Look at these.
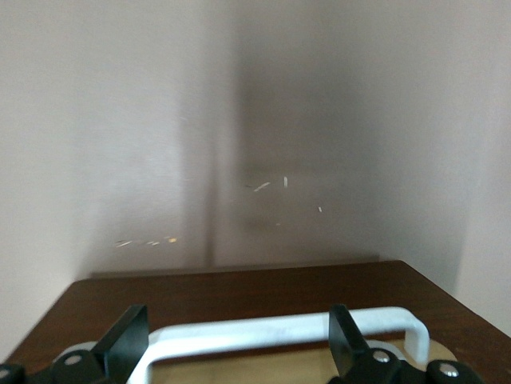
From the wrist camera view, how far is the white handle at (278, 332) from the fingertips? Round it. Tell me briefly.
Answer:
4 cm.
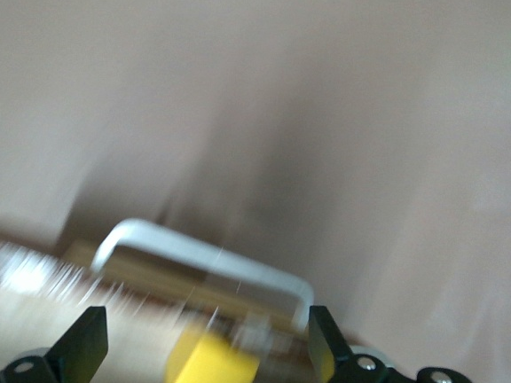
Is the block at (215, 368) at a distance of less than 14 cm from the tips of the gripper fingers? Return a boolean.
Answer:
True
